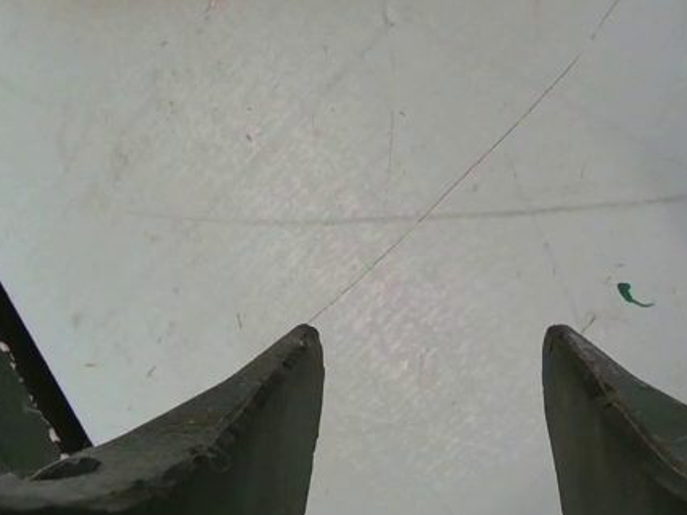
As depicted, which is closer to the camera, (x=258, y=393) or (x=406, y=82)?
(x=258, y=393)

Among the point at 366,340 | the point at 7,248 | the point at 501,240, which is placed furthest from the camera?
the point at 7,248

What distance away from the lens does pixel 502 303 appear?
24.0 cm

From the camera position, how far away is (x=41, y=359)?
37.1 cm

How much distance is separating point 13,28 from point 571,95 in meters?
0.278

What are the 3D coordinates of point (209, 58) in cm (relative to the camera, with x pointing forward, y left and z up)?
(29.7, 5.4, 8.3)

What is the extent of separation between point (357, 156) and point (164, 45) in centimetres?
10.7

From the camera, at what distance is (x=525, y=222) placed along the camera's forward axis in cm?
23.3

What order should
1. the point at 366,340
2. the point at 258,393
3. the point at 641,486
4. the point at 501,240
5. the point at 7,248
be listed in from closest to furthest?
the point at 641,486 < the point at 258,393 < the point at 501,240 < the point at 366,340 < the point at 7,248

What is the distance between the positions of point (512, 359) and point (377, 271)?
0.061m

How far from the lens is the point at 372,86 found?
10.22 inches

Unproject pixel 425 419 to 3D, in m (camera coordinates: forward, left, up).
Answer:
(0.259, -0.031, -0.061)

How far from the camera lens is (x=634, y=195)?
0.214 metres

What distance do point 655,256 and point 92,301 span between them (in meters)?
0.256

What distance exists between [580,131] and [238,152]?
141 millimetres

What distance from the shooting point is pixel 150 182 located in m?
0.321

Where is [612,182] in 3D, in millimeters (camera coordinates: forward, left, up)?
(217, -88, 24)

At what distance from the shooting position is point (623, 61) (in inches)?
8.35

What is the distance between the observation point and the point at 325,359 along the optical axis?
0.280m

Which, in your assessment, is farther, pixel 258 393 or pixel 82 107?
pixel 82 107

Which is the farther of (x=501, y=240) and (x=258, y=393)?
(x=501, y=240)

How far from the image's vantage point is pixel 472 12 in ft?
0.779

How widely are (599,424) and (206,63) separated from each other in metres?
0.249
